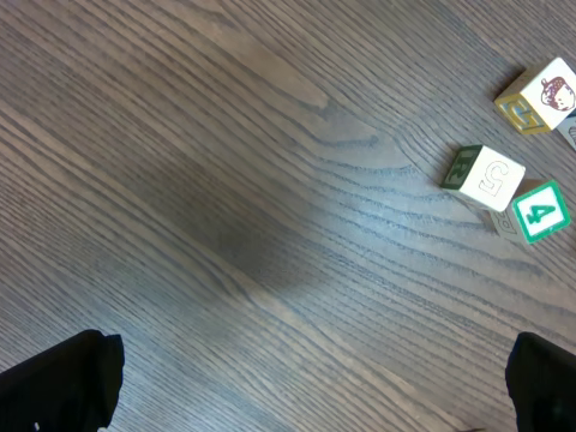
lens-to-spot at pixel (118, 48) distance (cm): 23.8
the spot at pixel (191, 60) depth (from camera) (cm): 24.0
the spot at pixel (491, 34) observed depth (cm): 24.3
the spot at pixel (130, 64) distance from viewpoint (cm): 24.0
direct distance the spot at pixel (191, 60)–the spot at pixel (118, 48) (cm): 4.4
